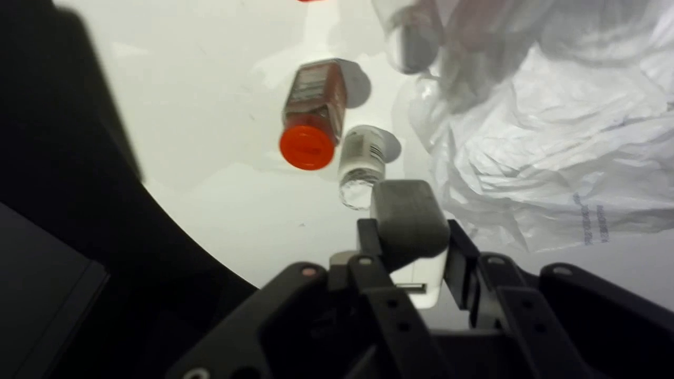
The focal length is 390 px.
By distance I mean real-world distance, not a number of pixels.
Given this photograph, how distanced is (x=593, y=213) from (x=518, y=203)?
0.218 ft

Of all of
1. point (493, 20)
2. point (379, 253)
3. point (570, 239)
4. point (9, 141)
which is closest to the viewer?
point (379, 253)

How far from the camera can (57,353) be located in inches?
70.91

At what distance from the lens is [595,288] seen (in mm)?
111

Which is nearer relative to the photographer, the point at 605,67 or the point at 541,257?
the point at 605,67

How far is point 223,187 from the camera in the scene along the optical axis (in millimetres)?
491

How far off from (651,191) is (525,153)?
0.383 feet

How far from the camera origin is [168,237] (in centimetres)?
187.0

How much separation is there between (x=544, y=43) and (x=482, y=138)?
94 millimetres

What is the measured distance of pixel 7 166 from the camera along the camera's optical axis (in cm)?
161.1

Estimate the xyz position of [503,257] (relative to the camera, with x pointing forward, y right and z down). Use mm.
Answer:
(130, 55, 22)

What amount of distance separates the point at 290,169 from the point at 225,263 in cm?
24.8

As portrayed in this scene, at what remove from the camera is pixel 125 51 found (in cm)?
37.1

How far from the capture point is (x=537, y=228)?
37.9 cm

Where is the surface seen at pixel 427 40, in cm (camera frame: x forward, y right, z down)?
(22.2, 5.1, -8.7)

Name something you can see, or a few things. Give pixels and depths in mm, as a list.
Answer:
- red-capped jar [316,102]: 301 mm
- pill bottle [363,155]: 366 mm
- bag [558,158]: 396 mm

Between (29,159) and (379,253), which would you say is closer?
(379,253)

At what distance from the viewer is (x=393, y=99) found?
38.0cm
